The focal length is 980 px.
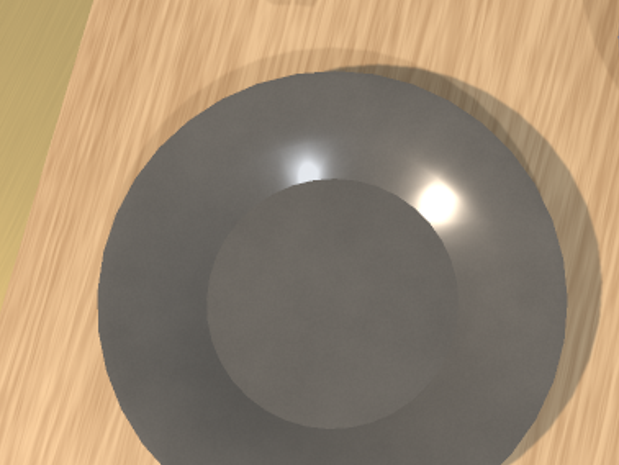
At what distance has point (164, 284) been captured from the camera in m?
0.32

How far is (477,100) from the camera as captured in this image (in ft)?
1.09

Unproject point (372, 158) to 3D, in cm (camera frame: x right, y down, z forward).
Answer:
(2.1, -2.4, 32.3)

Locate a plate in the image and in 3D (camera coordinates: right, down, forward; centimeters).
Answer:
(333, 298), at (0.8, 2.2, 31.9)

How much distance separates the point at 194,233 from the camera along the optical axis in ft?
1.06

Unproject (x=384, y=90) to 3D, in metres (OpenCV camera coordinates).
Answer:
(0.024, -0.046, 0.318)

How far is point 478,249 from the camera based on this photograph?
313mm

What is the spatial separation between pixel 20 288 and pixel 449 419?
149 mm

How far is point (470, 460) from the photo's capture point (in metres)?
0.29

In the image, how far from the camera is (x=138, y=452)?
318mm

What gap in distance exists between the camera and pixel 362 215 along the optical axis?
0.32 metres

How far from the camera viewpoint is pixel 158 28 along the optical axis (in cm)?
34.7
